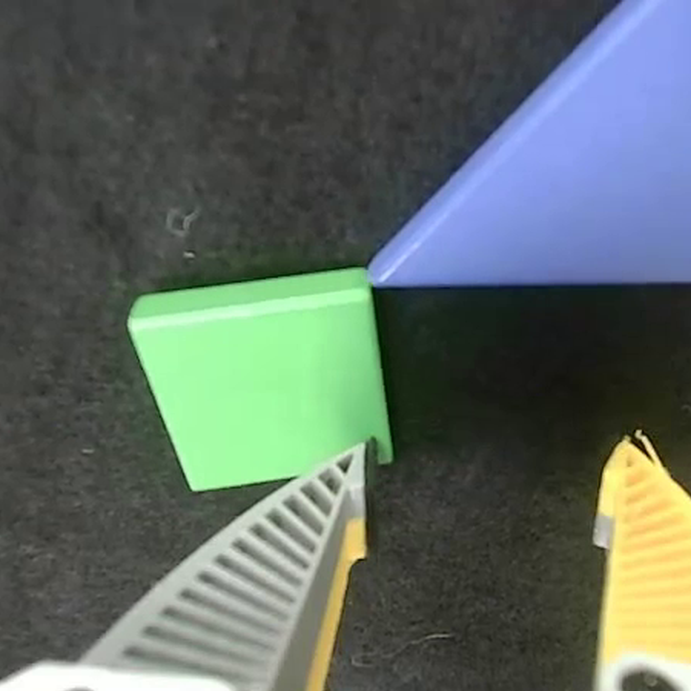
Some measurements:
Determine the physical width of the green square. approx. 1.4 inches
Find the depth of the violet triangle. approx. 3.6 inches
